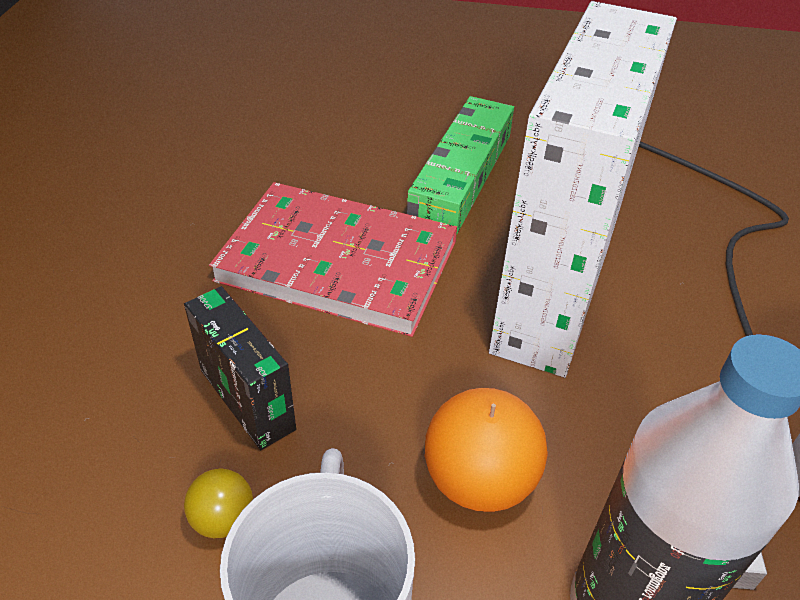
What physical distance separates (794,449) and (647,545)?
21.4 cm

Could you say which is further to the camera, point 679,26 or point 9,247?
point 679,26

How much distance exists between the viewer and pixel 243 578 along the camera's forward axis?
37.1cm

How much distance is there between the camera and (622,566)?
35.8 cm

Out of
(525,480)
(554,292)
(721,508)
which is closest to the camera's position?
(721,508)

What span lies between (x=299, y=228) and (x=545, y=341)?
230 millimetres

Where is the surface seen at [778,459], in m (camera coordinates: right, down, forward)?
(0.147, 0.062, 0.293)

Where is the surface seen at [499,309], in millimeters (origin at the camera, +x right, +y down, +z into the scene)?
(70, 7, 529)

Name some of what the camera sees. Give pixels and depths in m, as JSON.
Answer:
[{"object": "box", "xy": [575, 181], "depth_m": 0.436}]

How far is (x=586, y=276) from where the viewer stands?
0.479 m

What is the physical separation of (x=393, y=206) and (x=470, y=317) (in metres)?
0.150

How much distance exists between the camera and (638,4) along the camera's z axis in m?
2.790

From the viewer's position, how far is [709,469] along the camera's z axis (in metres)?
0.297

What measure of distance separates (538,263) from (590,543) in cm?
17.7

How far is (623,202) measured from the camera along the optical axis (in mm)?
698

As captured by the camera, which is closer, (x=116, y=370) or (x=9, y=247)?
(x=116, y=370)

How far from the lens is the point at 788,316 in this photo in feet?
1.969

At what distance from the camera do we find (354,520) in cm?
39.1
